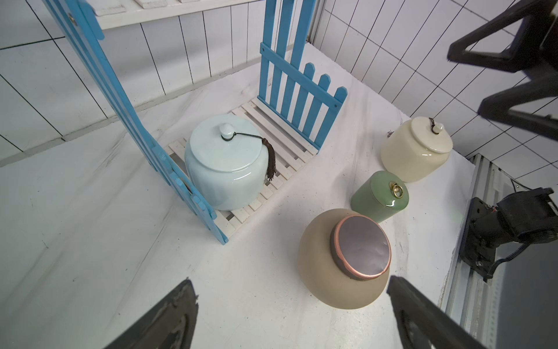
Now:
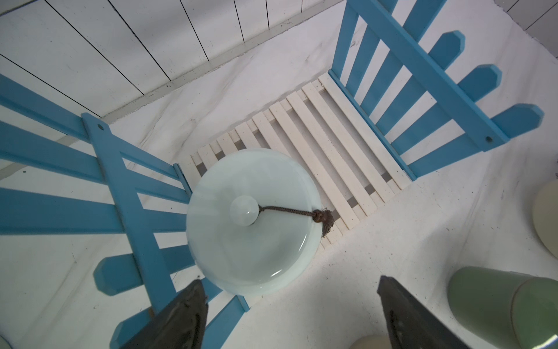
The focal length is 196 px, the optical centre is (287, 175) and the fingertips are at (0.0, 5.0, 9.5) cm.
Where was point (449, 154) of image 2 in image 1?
[327, 125]
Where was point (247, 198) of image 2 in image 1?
[229, 126]
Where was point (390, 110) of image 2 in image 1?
[296, 110]
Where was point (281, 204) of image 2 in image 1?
[244, 132]
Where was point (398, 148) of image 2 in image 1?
[306, 133]
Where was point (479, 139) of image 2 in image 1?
[333, 107]
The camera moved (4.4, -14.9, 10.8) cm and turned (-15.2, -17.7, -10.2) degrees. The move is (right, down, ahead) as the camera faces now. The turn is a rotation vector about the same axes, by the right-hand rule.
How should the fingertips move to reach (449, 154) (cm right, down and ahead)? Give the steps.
In image 1: (327, 125)
Lens distortion: small
Corrected for the turn = (327, 125) rotated by (15.2, 17.7, 10.2) degrees = (423, 69)
Disparity in y = 69 - 154 = -85 px
Pixels from centre = 69 - 175 = -106 px
Depth = (focal length * move down - pixels from centre * move ahead) / disparity = (196 * (-14.9) - (-106) * 10.8) / (-85) = (-2920.4 - (-1144.8)) / (-85) = -1775.6 / (-85) = 20.9 cm
Right of the camera ≈ 17.2 cm
Down from the camera ≈ -2.1 cm
Offset = (right, down, depth) - fingertips = (17.2, -2.1, 20.9) - (0.0, 5.0, 9.5) = (17.2, -7.1, 11.4) cm
Between the fingers? no
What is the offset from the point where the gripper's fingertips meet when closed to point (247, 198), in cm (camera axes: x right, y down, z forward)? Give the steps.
In image 1: (229, 126)
Lens distortion: small
Corrected for the turn = (229, 126) rotated by (15.2, 17.7, 10.2) degrees = (303, 63)
Disparity in y = 63 - 198 = -135 px
Pixels from centre = 63 - 175 = -112 px
Depth = (focal length * move down - pixels from centre * move ahead) / disparity = (196 * (-14.9) - (-112) * 10.8) / (-135) = (-2920.4 - (-1209.6)) / (-135) = -1710.8 / (-135) = 12.7 cm
Right of the camera = (x - centre x) * depth / focal length = (247 - 287) * 12.7 / 196 = -2.6 cm
Down from the camera = (y - centre y) * depth / focal length = (198 - 175) * 12.7 / 196 = 1.5 cm
Offset = (right, down, depth) - fingertips = (-2.6, 1.5, 12.7) - (0.0, 5.0, 9.5) = (-2.6, -3.5, 3.2) cm
Between the fingers? no
